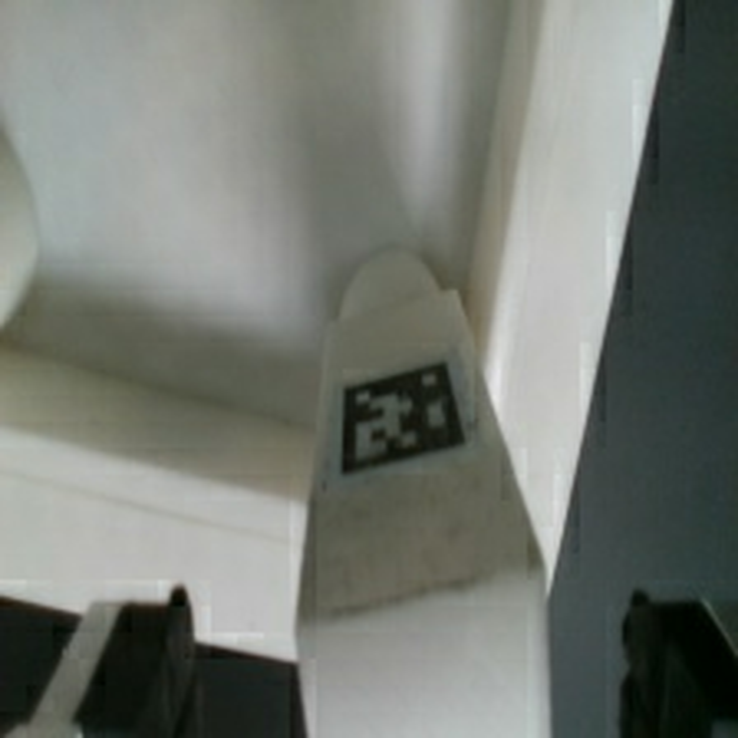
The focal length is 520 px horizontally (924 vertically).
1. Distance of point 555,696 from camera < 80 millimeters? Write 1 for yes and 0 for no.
0
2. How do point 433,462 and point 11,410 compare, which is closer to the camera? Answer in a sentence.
Point 433,462 is closer to the camera.
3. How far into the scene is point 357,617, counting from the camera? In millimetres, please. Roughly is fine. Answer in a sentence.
It's roughly 68 millimeters from the lens.
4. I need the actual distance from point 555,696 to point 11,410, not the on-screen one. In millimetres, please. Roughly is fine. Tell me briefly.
Around 177 millimeters.
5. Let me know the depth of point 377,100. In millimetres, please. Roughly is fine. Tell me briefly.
Maybe 141 millimeters.
